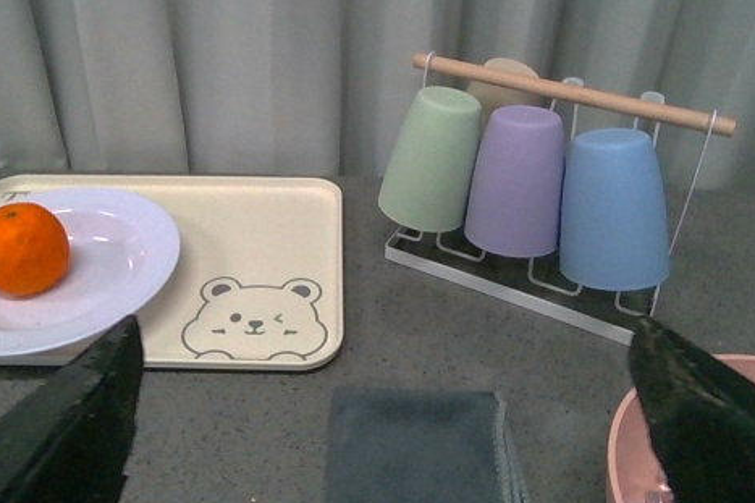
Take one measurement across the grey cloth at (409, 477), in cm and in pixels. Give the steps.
True span ≈ 12.2 cm
Edge pixels: (327, 476), (522, 479)
Span in the image = sqrt((522 - 327)^2 + (479 - 476)^2) = 195 px
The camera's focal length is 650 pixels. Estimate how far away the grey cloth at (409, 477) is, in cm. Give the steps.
Distance = focal length * true span / span in the image = 650 * 12.2 / 195 = 40.7 cm
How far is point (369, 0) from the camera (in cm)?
66.8
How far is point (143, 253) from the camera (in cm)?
59.1
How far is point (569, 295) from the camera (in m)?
0.550
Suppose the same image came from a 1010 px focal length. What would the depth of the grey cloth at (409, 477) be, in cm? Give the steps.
Distance = focal length * true span / span in the image = 1010 * 12.2 / 195 = 63.2 cm
